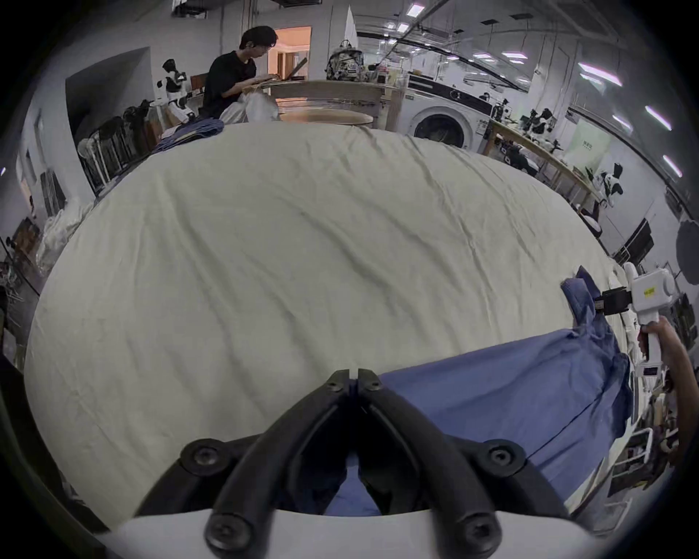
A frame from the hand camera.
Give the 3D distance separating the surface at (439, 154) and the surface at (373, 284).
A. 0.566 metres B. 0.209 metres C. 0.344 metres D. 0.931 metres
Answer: A
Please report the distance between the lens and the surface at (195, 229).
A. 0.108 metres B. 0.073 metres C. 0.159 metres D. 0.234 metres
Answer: D
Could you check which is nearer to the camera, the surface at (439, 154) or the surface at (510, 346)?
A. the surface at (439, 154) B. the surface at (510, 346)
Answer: B
